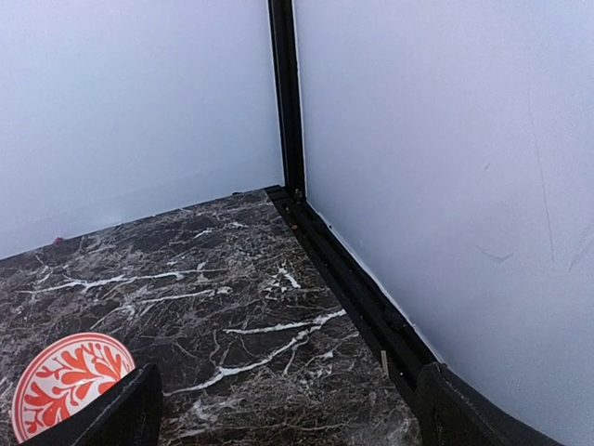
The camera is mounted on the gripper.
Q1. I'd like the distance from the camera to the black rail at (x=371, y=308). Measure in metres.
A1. 0.318 meters.

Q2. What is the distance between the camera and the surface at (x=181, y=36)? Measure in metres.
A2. 0.405 meters.

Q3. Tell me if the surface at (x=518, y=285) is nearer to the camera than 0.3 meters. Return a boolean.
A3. True

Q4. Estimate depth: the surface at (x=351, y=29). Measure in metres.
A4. 0.299 meters.

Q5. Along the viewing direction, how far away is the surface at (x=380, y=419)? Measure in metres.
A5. 0.199 meters.

